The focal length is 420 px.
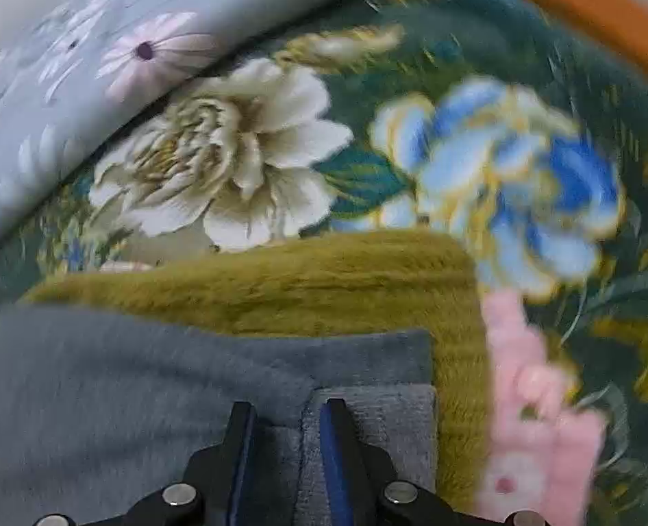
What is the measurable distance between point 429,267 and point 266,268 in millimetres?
59

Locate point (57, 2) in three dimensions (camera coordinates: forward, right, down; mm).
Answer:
(755, -639, -685)

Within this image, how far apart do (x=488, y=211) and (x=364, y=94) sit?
14.9 cm

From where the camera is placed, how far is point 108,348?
0.139 m

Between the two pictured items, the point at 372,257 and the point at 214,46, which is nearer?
the point at 372,257

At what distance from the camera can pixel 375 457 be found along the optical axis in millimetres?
95

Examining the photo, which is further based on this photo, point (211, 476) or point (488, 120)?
point (488, 120)

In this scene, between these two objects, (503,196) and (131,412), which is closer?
(131,412)

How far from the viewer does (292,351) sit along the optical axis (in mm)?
136

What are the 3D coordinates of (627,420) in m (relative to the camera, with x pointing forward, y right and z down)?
(0.181, 0.175, 0.082)

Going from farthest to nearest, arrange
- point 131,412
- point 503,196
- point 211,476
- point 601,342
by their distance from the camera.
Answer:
1. point 503,196
2. point 601,342
3. point 131,412
4. point 211,476

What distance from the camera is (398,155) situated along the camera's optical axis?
0.300 metres

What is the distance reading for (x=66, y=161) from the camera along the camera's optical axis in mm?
398

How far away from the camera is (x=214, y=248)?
31.1cm

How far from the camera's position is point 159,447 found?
0.392ft

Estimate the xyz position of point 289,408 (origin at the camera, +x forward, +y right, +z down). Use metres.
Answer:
(0.125, -0.010, 0.045)

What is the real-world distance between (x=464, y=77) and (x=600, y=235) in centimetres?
17.0

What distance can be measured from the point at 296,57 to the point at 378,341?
34.0cm

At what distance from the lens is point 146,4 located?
0.440 metres

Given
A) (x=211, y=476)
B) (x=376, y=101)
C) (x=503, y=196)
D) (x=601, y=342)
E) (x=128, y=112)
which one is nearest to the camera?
(x=211, y=476)

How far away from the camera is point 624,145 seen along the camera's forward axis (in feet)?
0.826

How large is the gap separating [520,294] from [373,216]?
0.361 ft

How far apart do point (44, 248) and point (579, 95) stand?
0.534m
